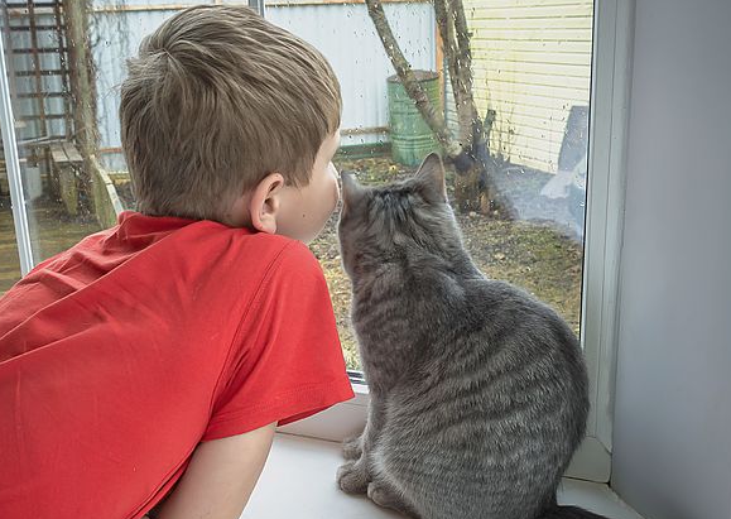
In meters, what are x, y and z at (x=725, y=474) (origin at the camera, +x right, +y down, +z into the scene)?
(0.42, 0.25, 0.91)

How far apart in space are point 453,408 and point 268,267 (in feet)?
0.98

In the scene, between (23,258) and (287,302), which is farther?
(23,258)

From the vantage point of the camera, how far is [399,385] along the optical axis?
107 cm

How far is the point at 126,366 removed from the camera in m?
0.88

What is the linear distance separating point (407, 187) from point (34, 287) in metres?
0.50

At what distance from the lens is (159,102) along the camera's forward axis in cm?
93

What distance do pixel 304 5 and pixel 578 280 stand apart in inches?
22.8

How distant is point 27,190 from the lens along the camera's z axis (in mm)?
1498

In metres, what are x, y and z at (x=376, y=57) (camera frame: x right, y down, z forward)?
(0.02, -0.30, 1.22)

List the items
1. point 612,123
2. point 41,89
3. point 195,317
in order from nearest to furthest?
point 195,317 → point 612,123 → point 41,89

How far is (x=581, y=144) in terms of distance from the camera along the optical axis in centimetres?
112

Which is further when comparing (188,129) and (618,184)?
(618,184)

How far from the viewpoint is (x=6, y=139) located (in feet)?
4.86

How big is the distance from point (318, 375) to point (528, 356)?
0.27 m

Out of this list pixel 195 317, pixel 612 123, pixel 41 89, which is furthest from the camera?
pixel 41 89

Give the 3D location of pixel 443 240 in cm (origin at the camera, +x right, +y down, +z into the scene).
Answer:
(11, -3, 110)

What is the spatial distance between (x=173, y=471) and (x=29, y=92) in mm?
841

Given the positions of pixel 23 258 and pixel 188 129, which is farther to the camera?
pixel 23 258

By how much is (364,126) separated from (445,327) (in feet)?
1.25

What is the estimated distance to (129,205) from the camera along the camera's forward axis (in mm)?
1421

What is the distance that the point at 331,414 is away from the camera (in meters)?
1.33

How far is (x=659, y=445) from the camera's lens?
3.43ft
